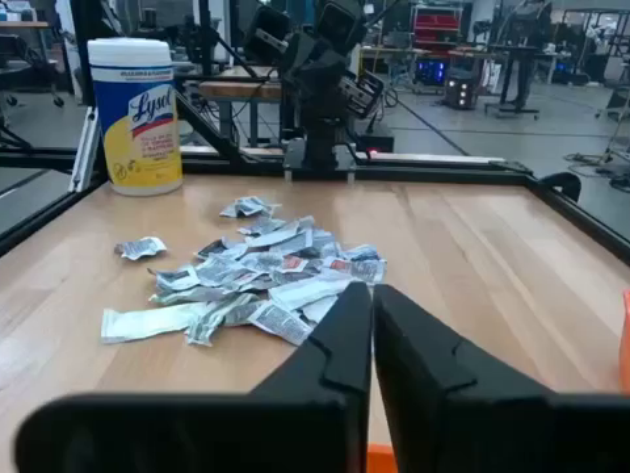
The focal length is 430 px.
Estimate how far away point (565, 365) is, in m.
0.33
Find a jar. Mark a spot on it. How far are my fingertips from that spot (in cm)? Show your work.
Where the fingertips would meet: at (365, 309), depth ≈ 10.9 cm
Jar: at (138, 116), depth ≈ 56.1 cm
Ahead = object depth − fingertip depth = 56.1 − 10.9 = 45.2 cm
Right of the fingertips ≈ -25.5 cm
Down from the fingertips ≈ -17.8 cm
Total distance = √(ahead² + right² + down²) = √(45.2² + (-25.5)² + (-17.8)²) = 54.9 cm
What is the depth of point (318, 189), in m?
0.64
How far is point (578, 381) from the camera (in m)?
0.31
